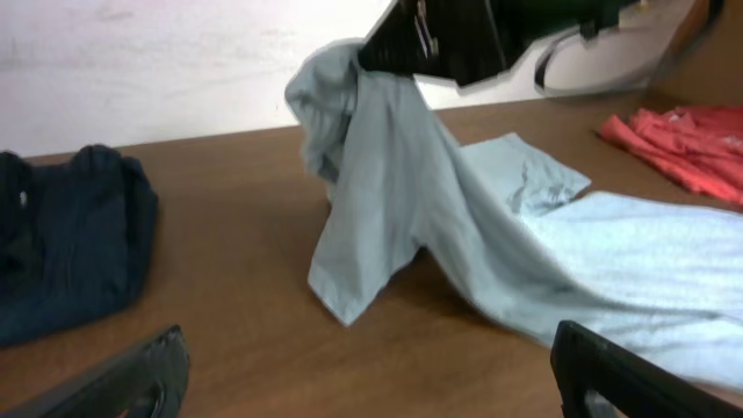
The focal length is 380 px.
Align with the cloth at x=78, y=204: left or right?
=> Relative to the gripper, the cloth at x=78, y=204 is on the left.
What's the forward offset of the cloth at x=78, y=204 from the fingertips along the tool axis?
=> Along the tool axis, the cloth at x=78, y=204 sits beyond the tool tip by 25.8 centimeters.
